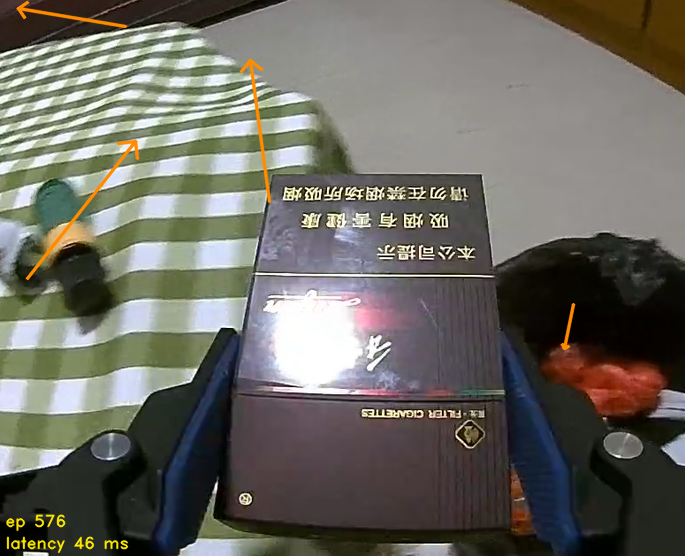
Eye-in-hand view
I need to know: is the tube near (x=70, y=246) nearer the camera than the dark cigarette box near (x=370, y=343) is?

No

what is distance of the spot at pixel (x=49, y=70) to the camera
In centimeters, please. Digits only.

40.3

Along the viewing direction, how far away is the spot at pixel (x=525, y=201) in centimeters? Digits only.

103.9

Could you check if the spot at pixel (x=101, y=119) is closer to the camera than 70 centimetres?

Yes

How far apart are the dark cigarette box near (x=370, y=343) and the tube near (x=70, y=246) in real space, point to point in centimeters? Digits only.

14.4

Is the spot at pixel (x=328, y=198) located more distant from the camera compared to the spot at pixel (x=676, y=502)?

Yes

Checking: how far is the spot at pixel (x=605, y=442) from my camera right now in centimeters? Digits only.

7.6

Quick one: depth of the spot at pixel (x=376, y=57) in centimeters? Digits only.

147.5

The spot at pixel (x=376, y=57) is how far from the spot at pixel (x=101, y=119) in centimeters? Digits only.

131.2

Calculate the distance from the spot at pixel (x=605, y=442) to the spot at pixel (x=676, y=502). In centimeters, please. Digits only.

1.6

